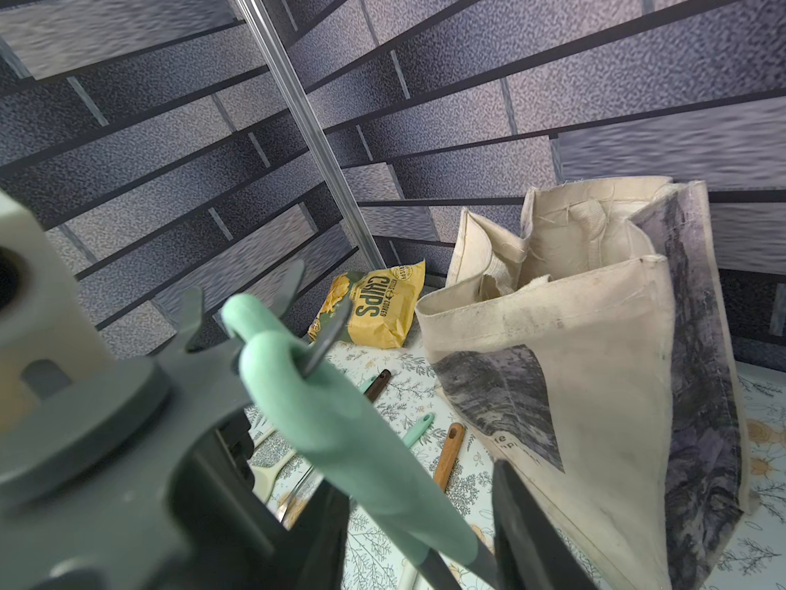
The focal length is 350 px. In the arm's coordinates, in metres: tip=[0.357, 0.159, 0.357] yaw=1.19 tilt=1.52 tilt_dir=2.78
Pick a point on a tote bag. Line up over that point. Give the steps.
Tote bag: pixel (574, 329)
Going straight down, the gripper lands at: (417, 480)
Offset right in the picture ~ 0.080 m
Offset up in the picture ~ 0.130 m
Picture right, in the arm's axes = (cos(yaw), sin(yaw)) = (cos(1.19), sin(1.19)) = (0.372, 0.928)
Picture up, in the arm's axes = (-sin(yaw), cos(yaw)) = (-0.928, 0.372)
Move = offset right * picture right + offset up * picture up = 0.080 * (0.372, 0.928) + 0.130 * (-0.928, 0.372) = (-0.091, 0.123) m
New position = tip + move = (0.357, 0.159) + (-0.091, 0.123) = (0.266, 0.282) m
Distance to move = sqrt((-0.091)**2 + 0.123**2) = 0.153 m
Lined up already (within 0.02 m)? 0.153 >= 0.02, so no
